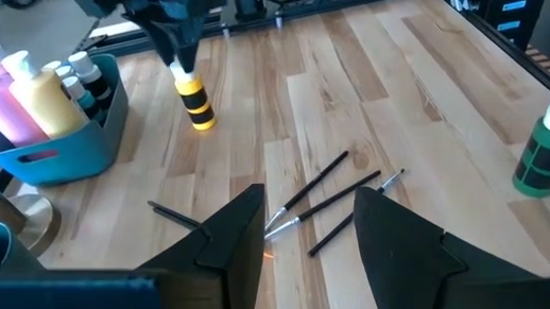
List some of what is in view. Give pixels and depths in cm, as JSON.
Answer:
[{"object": "grey-blue rectangular plastic bin", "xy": [55, 155], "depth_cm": 41.4}]

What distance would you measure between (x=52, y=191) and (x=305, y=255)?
0.348 meters

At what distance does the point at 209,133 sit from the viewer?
1.567 ft

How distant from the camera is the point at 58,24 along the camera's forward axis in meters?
3.587

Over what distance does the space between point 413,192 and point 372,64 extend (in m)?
0.248

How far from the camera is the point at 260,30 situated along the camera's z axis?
67.2 centimetres

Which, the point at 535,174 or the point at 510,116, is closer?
the point at 535,174

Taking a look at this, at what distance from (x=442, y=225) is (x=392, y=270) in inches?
10.76

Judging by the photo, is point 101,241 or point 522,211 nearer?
point 522,211

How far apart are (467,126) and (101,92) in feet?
1.658

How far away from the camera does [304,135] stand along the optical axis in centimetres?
43.7

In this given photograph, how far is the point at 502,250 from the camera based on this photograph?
0.289 metres

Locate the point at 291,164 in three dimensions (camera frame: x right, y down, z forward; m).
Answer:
(0.020, 0.011, 0.407)

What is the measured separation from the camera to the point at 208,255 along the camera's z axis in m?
0.064

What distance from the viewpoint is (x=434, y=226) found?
7.7cm

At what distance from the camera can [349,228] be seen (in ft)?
1.089

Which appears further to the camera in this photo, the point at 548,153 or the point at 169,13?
the point at 169,13

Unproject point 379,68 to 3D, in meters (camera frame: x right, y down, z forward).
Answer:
(0.156, -0.128, 0.507)
